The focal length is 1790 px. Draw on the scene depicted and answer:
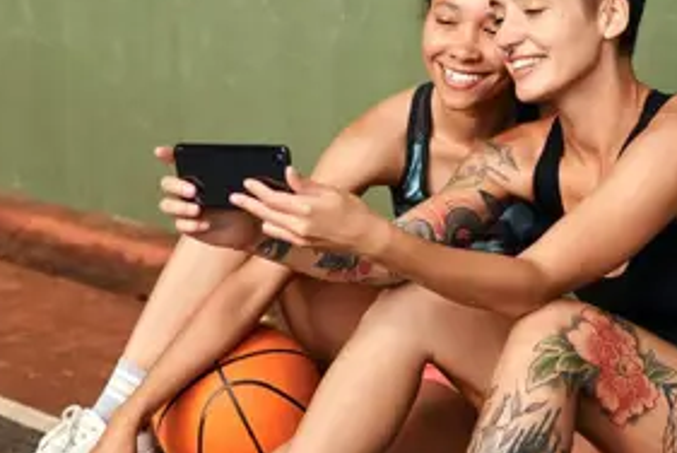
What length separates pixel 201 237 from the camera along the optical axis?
3.55 m

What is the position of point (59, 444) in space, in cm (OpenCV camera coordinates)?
(-68, 53, 443)

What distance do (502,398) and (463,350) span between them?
0.34m

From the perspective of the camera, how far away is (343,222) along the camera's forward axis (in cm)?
329

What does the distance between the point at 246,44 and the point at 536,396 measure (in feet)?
9.06

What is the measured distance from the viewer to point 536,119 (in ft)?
14.1

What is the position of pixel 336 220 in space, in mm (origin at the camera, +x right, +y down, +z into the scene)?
(-4, -11, 3291)

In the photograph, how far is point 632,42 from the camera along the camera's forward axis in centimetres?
386

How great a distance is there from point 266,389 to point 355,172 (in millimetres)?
604

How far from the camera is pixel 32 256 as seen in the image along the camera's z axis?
257 inches

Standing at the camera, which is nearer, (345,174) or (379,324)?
(379,324)

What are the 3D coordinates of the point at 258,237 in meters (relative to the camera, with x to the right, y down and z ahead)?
(-0.16, 0.02, 3.63)

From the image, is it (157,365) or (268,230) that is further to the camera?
(157,365)

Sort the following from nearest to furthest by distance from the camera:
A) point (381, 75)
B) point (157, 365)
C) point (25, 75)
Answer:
1. point (157, 365)
2. point (381, 75)
3. point (25, 75)

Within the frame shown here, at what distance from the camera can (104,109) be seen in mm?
6461

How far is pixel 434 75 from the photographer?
427 cm

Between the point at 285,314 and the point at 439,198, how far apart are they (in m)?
0.61

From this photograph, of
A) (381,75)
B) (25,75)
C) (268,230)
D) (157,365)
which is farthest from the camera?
(25,75)

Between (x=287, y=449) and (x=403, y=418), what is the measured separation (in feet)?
0.82

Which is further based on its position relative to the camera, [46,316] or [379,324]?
[46,316]

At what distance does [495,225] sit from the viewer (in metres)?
4.13

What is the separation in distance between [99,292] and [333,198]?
9.58 feet

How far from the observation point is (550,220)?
414 centimetres
